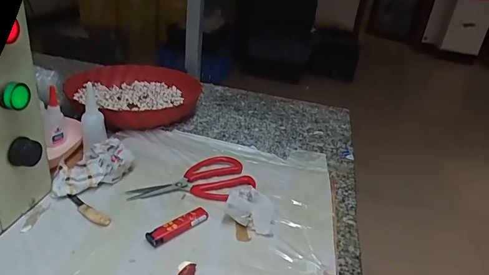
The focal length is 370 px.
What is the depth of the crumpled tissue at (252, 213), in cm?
44.1
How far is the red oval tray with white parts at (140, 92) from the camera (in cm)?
71.9
